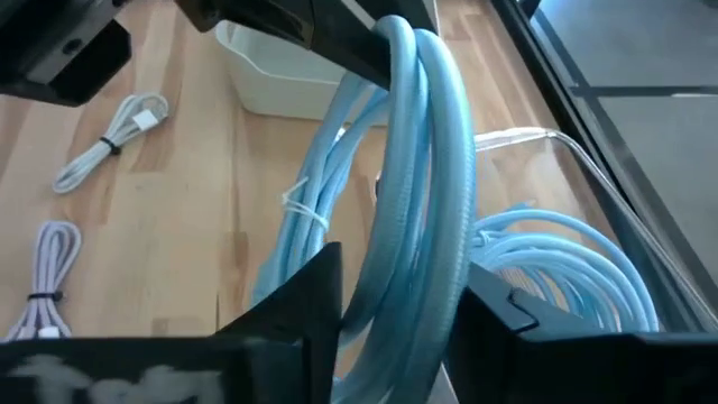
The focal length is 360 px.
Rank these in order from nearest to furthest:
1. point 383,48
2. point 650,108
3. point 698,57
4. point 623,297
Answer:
1. point 383,48
2. point 623,297
3. point 650,108
4. point 698,57

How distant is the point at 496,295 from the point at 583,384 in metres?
0.027

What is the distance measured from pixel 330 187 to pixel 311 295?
2.86 inches

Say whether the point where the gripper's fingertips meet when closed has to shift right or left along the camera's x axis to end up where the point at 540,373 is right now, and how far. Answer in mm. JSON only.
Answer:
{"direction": "right", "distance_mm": 18}

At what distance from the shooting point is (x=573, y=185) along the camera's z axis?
1.218 ft

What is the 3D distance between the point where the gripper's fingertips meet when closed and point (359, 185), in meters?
0.232

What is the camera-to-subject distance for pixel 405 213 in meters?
0.085

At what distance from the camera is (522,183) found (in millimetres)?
364

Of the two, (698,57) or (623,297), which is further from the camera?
(698,57)

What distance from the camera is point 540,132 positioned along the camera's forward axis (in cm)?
39.7

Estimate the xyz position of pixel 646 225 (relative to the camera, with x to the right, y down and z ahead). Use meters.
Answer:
(0.275, 0.022, 0.342)

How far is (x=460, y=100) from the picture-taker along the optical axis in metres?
0.084

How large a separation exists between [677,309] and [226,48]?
0.431m

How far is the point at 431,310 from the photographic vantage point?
2.94 inches

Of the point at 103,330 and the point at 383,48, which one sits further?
the point at 103,330

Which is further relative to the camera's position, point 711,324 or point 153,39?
point 153,39

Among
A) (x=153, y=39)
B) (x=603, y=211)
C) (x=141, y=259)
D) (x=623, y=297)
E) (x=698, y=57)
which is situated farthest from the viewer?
(x=698, y=57)

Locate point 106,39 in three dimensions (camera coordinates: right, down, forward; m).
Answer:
(-0.088, -0.056, 0.126)

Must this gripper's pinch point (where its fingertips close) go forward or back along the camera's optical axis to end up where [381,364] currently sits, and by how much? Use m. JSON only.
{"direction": "back", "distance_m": 0.022}

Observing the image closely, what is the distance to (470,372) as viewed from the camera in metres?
0.081

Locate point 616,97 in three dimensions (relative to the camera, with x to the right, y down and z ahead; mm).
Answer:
(1317, -529, 1831)

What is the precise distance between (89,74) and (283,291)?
0.113 meters

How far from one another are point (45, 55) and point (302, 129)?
26.6cm

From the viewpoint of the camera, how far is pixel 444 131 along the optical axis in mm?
81

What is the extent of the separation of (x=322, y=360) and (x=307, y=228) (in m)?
0.065

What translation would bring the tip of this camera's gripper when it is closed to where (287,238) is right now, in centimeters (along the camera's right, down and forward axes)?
(-3.6, -0.5, 2.5)

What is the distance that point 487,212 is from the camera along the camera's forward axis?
341mm
